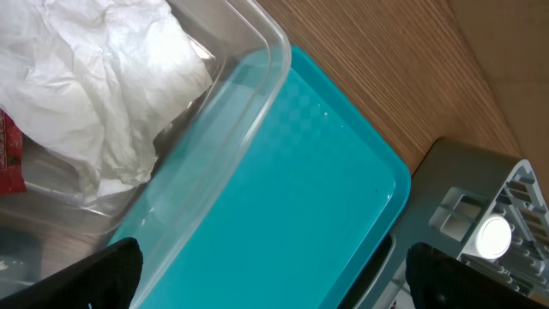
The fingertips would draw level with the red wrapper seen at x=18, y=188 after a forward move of 6.3 centimeters.
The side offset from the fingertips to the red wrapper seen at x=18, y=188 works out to 14.7 centimeters to the left.
